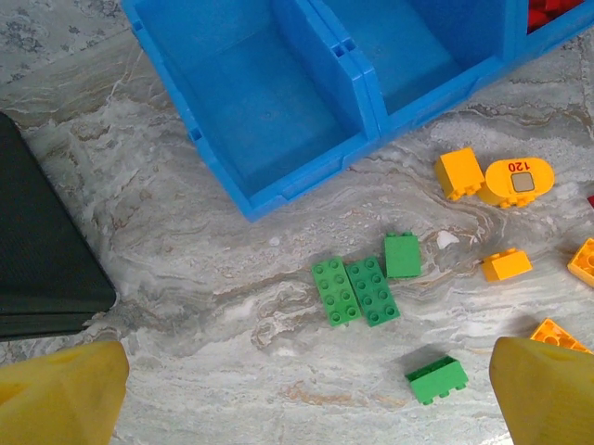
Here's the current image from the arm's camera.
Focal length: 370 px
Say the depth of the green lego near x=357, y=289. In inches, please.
14.0 in.
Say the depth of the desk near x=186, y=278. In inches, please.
15.8 in.
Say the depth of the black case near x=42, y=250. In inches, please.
12.8 in.
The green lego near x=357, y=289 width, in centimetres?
3.2 cm.
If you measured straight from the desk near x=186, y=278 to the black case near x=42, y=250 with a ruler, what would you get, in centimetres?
13.6 cm.
